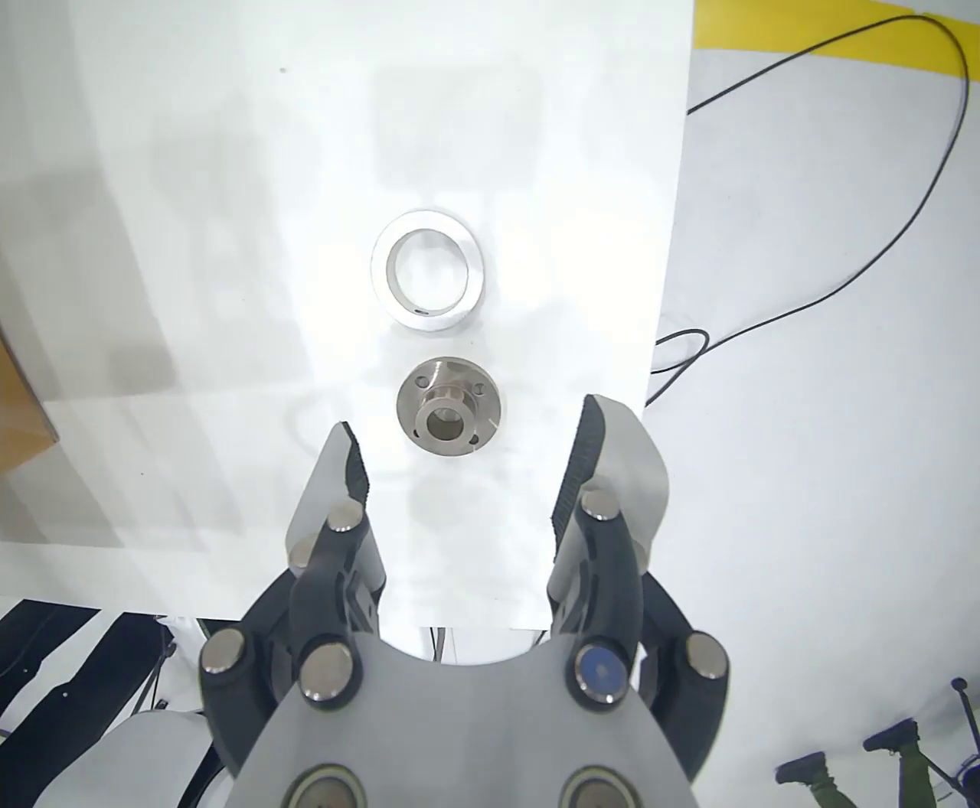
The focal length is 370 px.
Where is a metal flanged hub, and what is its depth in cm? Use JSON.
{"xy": [451, 405], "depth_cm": 19.0}
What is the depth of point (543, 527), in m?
0.247
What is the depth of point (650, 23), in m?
0.131
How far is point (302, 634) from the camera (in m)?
0.062
